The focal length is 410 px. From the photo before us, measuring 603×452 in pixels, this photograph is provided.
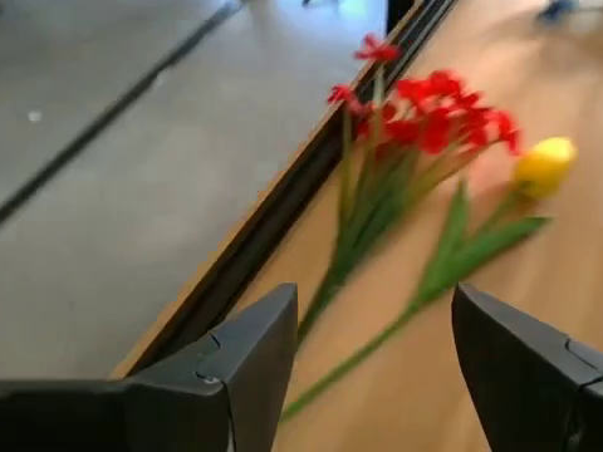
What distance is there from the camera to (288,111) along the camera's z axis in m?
1.503

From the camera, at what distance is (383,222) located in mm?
272

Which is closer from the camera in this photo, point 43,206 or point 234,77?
point 43,206

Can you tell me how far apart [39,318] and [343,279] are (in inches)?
48.64

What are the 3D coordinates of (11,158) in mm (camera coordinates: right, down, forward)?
(-1024, -239, 1551)

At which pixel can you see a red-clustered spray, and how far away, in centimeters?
(431, 113), 29.1 centimeters

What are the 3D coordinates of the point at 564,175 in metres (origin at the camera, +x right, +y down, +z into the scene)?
(0.174, -0.034, 0.251)

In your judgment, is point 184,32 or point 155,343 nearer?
point 155,343

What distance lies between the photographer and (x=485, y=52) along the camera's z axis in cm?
34.2

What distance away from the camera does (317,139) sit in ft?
0.993

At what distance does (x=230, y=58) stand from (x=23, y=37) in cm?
97.6

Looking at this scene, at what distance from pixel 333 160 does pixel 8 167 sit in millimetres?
1623

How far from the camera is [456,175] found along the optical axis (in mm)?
284

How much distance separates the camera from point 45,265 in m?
1.294

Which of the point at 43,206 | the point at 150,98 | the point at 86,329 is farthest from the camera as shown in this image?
the point at 150,98

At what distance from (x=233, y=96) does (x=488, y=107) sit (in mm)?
1412

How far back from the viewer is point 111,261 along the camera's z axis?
4.163ft

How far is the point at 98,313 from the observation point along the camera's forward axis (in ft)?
3.890
